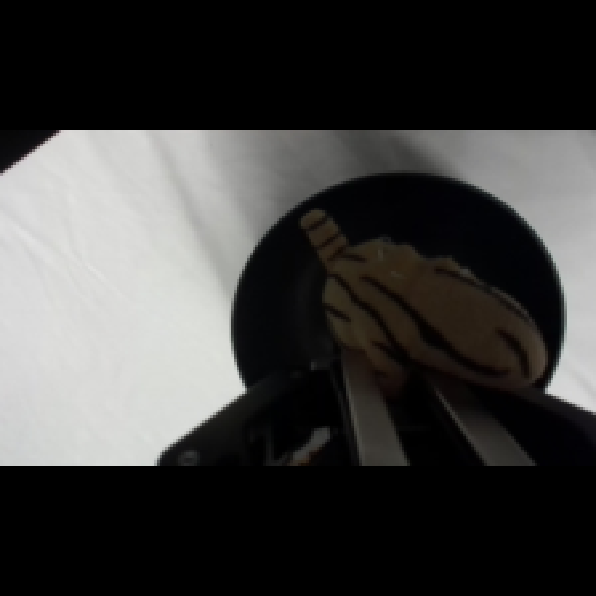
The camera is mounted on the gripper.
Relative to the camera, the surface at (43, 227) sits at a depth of 25 cm.
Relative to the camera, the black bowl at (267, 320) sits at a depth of 21 cm.
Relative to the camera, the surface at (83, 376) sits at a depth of 28 cm.
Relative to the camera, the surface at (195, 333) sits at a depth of 26 cm.
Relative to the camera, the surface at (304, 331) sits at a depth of 23 cm.
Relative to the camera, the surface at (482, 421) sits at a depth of 8 cm.
